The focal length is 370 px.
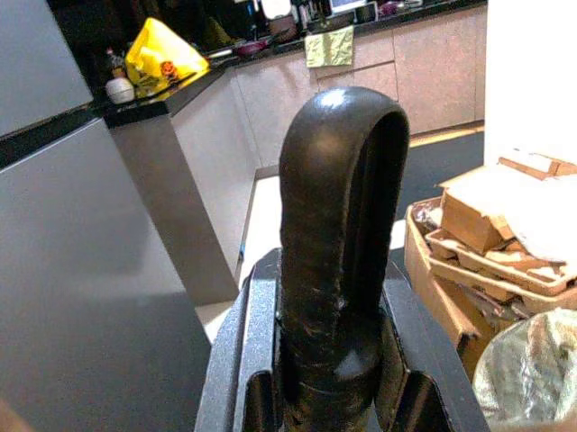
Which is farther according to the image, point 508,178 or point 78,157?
point 508,178

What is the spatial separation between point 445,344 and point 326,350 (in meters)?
0.023

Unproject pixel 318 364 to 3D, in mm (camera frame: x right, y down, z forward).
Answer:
(5, 29, 69)

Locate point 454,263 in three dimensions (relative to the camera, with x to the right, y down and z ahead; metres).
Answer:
(0.389, 0.123, 0.867)

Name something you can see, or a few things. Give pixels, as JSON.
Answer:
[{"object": "black loop grip", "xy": [343, 226]}]

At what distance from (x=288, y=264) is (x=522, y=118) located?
136.8cm

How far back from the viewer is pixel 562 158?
1.028m

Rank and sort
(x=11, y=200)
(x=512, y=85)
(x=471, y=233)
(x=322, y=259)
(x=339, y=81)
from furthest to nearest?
(x=339, y=81), (x=512, y=85), (x=471, y=233), (x=11, y=200), (x=322, y=259)

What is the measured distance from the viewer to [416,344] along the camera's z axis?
6.9cm

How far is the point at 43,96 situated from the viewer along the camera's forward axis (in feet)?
1.984

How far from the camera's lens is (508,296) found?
2.373ft

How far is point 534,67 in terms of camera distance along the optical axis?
1081 millimetres

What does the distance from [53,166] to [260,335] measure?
648 mm

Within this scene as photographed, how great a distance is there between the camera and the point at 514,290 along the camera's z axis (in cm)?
70.0

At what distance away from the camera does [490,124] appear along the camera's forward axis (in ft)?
4.467

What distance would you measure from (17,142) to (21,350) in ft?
0.958

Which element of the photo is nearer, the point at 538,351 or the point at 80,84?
the point at 538,351

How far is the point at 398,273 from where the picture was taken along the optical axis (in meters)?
0.085
